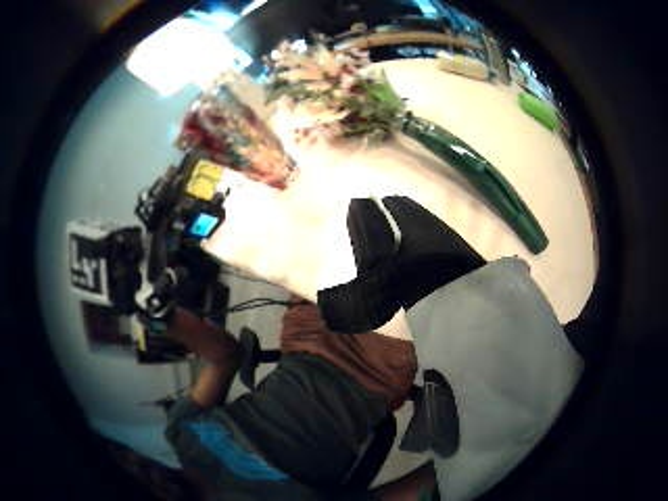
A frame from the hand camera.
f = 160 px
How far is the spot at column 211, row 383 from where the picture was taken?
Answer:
Roughly 24.8 centimeters.
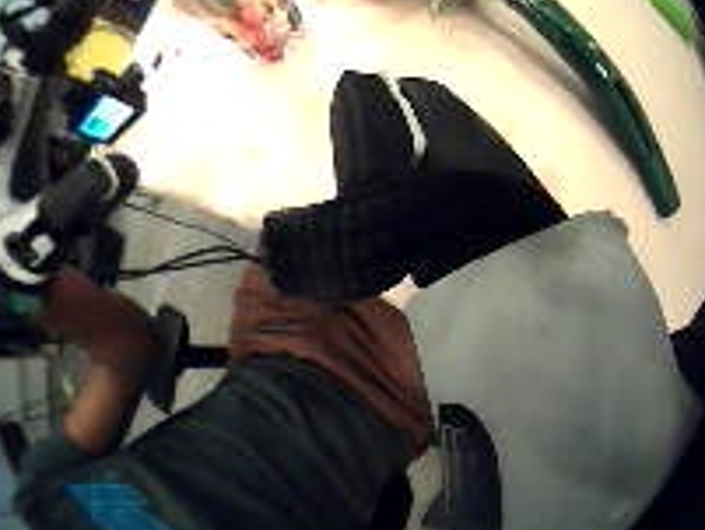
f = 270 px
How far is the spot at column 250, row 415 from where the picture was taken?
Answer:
Roughly 23.9 centimeters.
